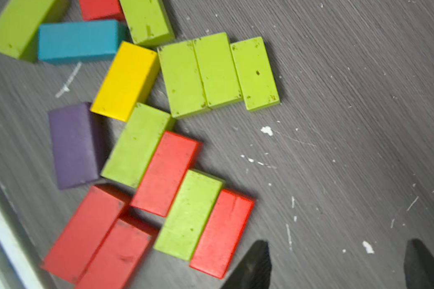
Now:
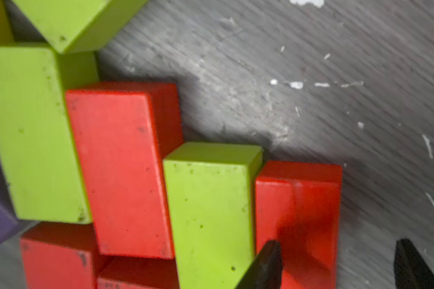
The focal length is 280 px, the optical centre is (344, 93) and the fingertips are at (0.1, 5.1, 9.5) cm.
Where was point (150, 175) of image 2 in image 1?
[178, 173]
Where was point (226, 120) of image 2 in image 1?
[216, 165]
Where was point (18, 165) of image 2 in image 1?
[121, 152]
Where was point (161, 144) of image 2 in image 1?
[189, 163]
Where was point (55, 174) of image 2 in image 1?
[136, 160]
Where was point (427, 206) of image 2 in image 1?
[285, 230]
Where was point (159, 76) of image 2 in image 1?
[197, 138]
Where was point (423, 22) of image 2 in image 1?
[303, 153]
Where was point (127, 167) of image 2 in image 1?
[171, 167]
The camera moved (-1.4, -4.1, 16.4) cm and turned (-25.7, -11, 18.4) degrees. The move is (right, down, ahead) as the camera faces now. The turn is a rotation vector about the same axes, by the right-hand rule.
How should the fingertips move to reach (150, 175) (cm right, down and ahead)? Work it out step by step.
Match in image 1: (178, 173)
Lens distortion: small
Corrected for the turn = (178, 173) rotated by (25.7, 11, -18.4) degrees = (260, 80)
Parallax in x = 260 - 150 = 110 px
Pixels from centre = 260 - 344 = -84 px
Depth = (focal length · move right - pixels from centre · move ahead) / parallax = (280 · (-1.4) - (-84) · 16.4) / 110 = (-392 - (-1377.6)) / 110 = 985.6 / 110 = 9.0 cm
Right of the camera ≈ -6.2 cm
Down from the camera ≈ 2.4 cm
Offset = (right, down, depth) - fingertips = (-6.2, 2.4, 9.0) - (0.1, 5.1, 9.5) = (-6.3, -2.7, -0.5) cm
Is that point where the fingertips would close? no
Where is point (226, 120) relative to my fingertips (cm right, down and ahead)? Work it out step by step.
Match in image 1: (216, 165)
Lens distortion: small, but non-square pixels can throw off triangulation
Depth by eye ≈ 10.1 cm
Right of the camera = (x - centre x) · depth / focal length = (226 - 344) · 10.1 / 280 = -4.3 cm
Down from the camera = (y - centre y) · depth / focal length = (120 - 93) · 10.1 / 280 = 1.0 cm
Offset = (right, down, depth) - fingertips = (-4.3, 1.0, 10.1) - (0.1, 5.1, 9.5) = (-4.4, -4.1, 0.6) cm
Is that point where the fingertips would close? no
